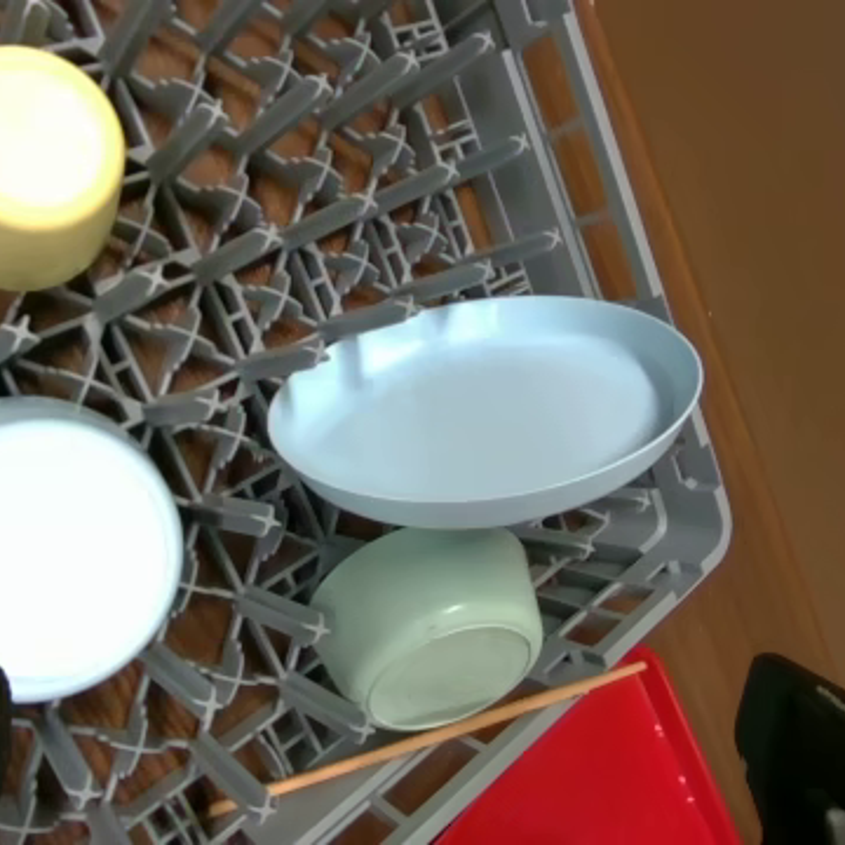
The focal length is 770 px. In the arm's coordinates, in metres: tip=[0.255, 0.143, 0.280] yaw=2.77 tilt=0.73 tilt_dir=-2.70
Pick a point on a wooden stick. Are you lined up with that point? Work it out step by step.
Wooden stick: pixel (543, 700)
Spot straight below the gripper: (72, 544)
Gap right in the picture ≈ 0.224 m
Gap up in the picture ≈ -0.089 m
Picture right, in the arm's axes = (cos(yaw), sin(yaw)) = (cos(2.77), sin(2.77)) = (-0.932, 0.363)
Picture up, in the arm's axes = (-sin(yaw), cos(yaw)) = (-0.363, -0.932)
Move = gap right * picture right + gap up * picture up = 0.224 * (-0.932, 0.363) + (-0.089) * (-0.363, -0.932) = (-0.176, 0.164) m
Goal = tip + move = (0.255, 0.143) + (-0.176, 0.164) = (0.079, 0.307) m
Distance to move = sqrt((-0.176)^2 + 0.164^2) = 0.241 m
Lined up (within 0.02 m)? 0.241 >= 0.02, so no
